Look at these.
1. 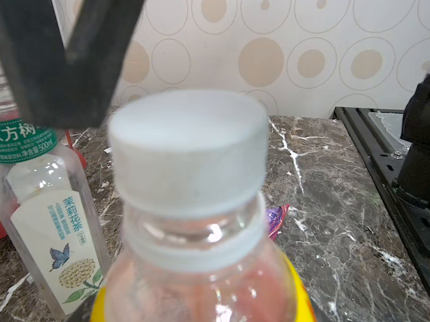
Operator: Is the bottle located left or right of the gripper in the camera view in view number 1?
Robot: left
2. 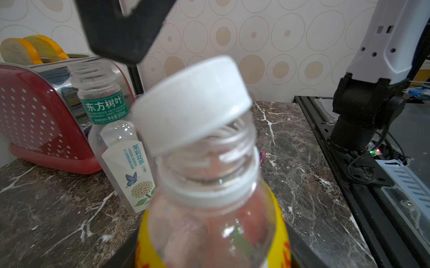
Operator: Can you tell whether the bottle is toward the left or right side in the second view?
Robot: left
